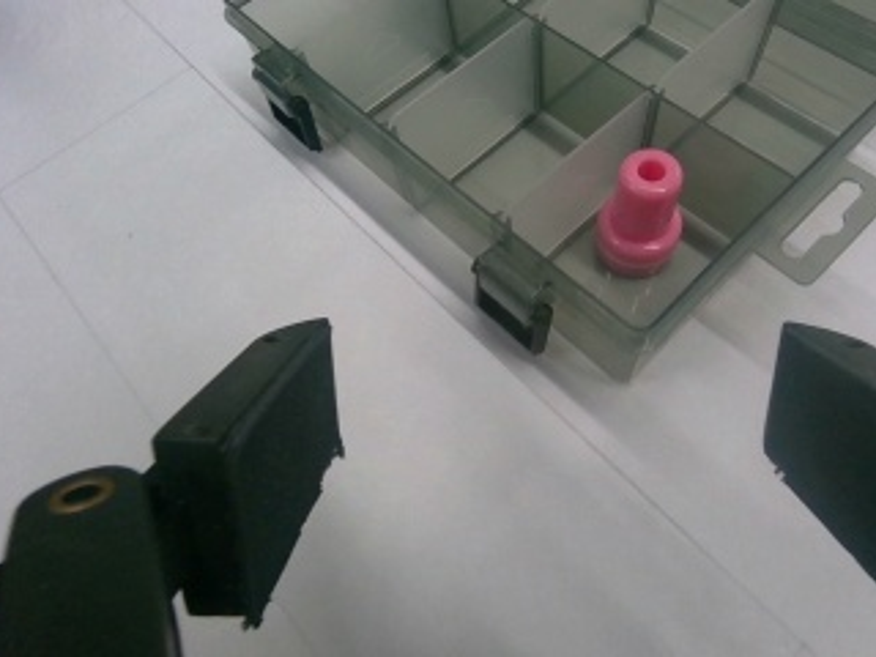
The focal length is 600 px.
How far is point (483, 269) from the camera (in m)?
0.169
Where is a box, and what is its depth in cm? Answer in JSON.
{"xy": [466, 113], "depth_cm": 19.8}
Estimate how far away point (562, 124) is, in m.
0.222
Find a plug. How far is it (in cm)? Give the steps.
Location: (636, 217)
Endpoints: (640, 149), (640, 275)
Apparent size = 275 - 149 = 126 px
Physical size ~ 3.9 cm
Distance = focal length * physical size / apparent size = 600 * 3.9 / 126 = 18.6 cm
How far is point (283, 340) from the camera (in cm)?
9.0
